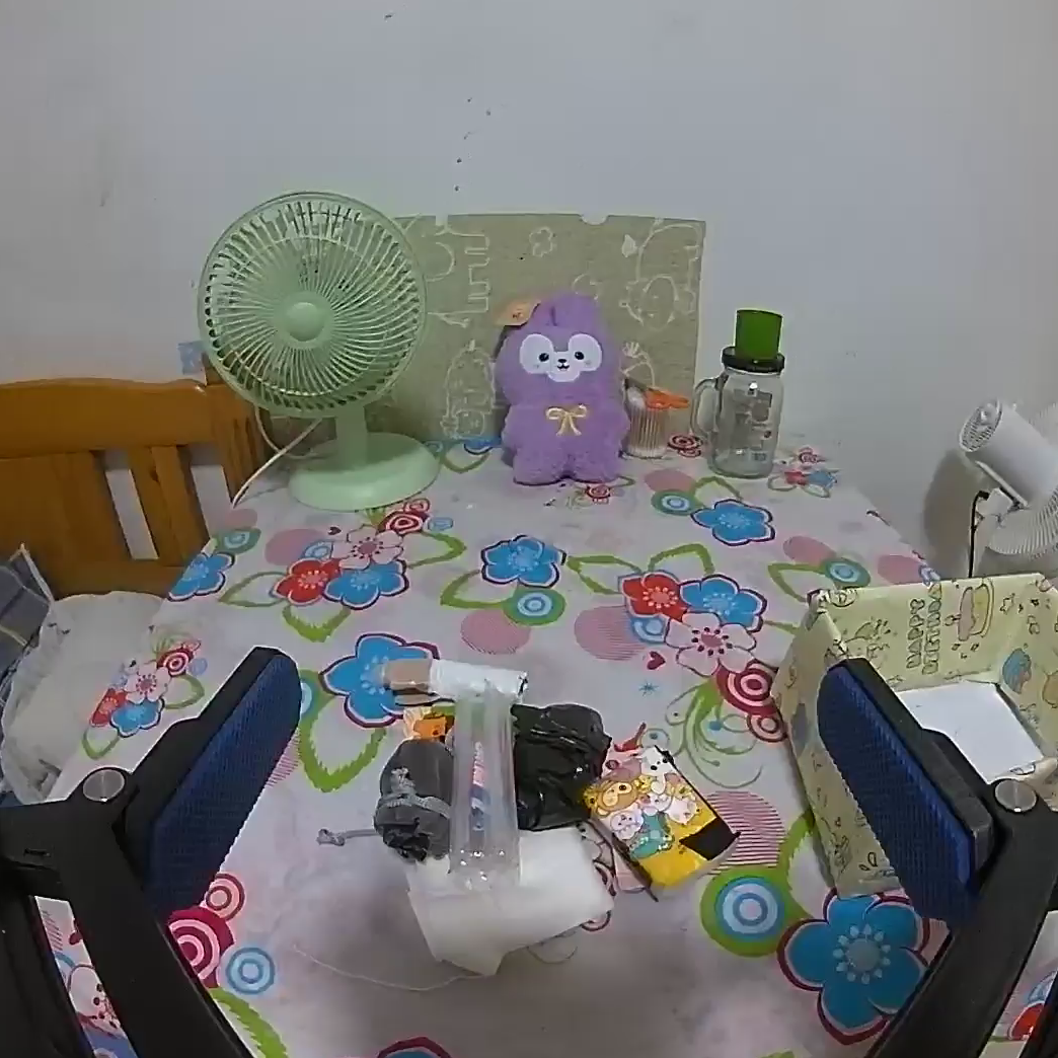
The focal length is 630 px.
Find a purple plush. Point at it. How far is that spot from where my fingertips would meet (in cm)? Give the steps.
Where the fingertips would meet: pixel (555, 638), depth ≈ 13.1 cm
Purple plush: pixel (557, 377), depth ≈ 67.5 cm
Forward = object depth − fingertip depth = 67.5 − 13.1 = 54.4 cm
Right of the fingertips ≈ 0.2 cm
Down from the fingertips ≈ -14.1 cm
Straight-line distance = √(forward² + right² + down²) = √(54.4² + 0.2² + (-14.1)²) = 56.2 cm
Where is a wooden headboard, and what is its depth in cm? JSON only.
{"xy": [22, 450], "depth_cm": 70.3}
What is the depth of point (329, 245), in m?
0.486
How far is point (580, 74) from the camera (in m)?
0.628
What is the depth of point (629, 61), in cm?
62.3
